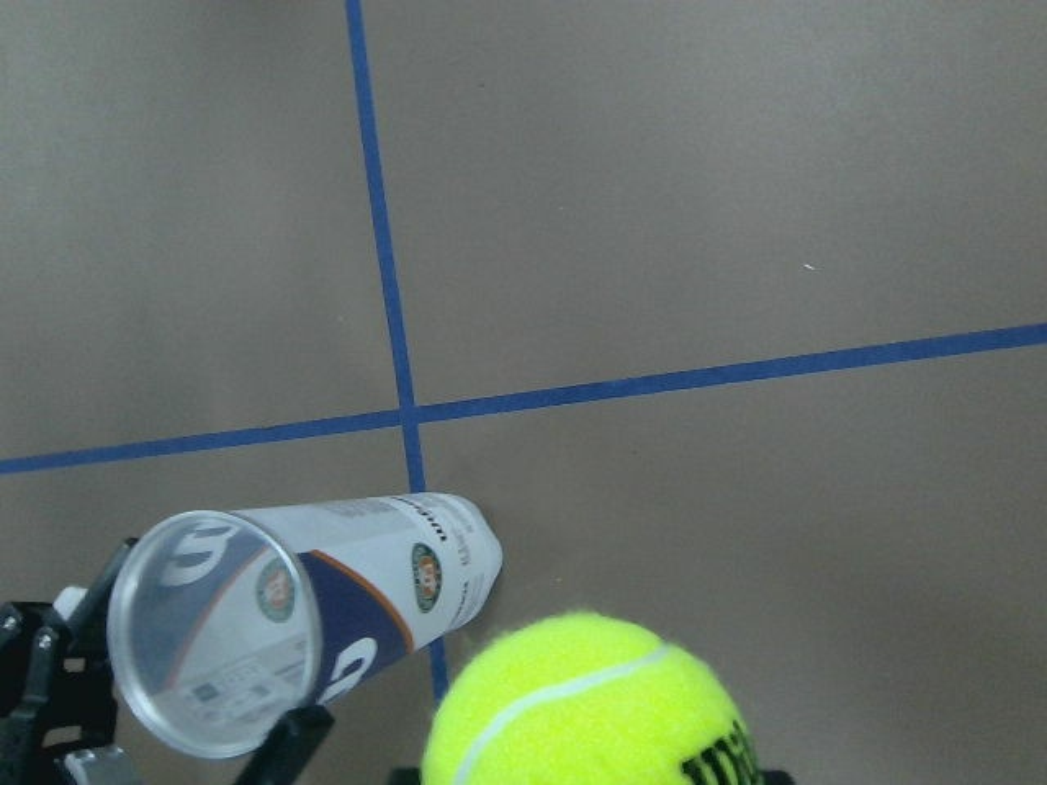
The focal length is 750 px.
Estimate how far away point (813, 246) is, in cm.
39.9
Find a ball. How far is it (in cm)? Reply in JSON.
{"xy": [579, 699], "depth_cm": 12.7}
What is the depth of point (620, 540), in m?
0.42
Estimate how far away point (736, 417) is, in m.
0.41
